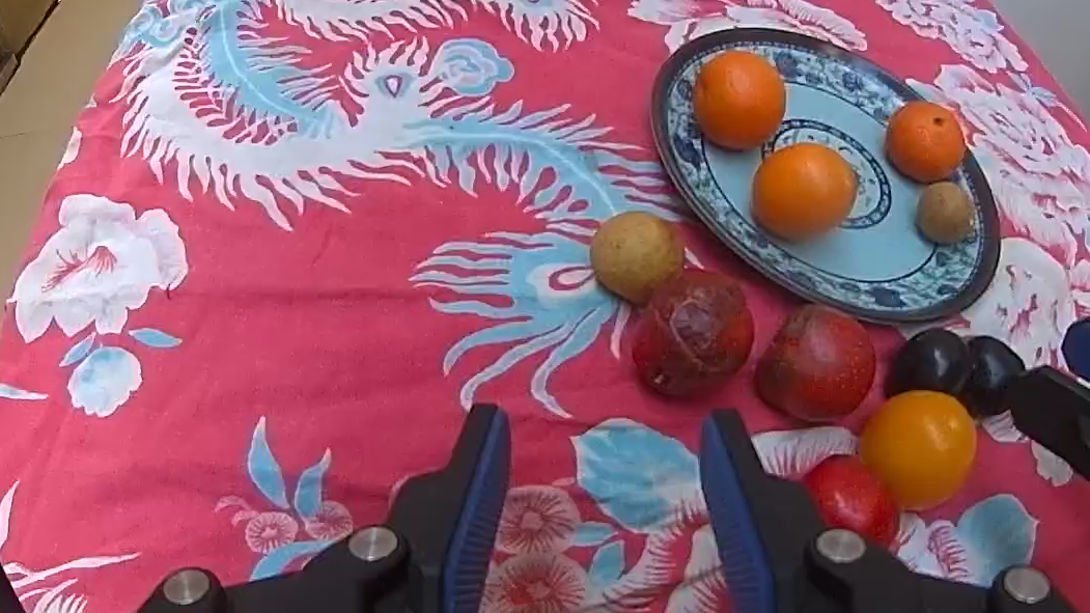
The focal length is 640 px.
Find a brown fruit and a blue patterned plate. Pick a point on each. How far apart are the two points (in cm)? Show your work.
Brown fruit: pixel (638, 255), depth ≈ 17.1 cm
Blue patterned plate: pixel (928, 279), depth ≈ 20.8 cm
Offset across the image ≈ 10.9 cm
Depth offset = 20.8 - 17.1 = 3.7 cm
Straight-line distance = sqrt(offset across the image^2 + depth offset^2) = sqrt(10.9^2 + 3.7^2) = 11.5 cm
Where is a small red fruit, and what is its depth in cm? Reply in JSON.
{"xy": [853, 499], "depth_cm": 13.4}
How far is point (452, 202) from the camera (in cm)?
19.7
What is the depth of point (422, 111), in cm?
21.7
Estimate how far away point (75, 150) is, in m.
0.179
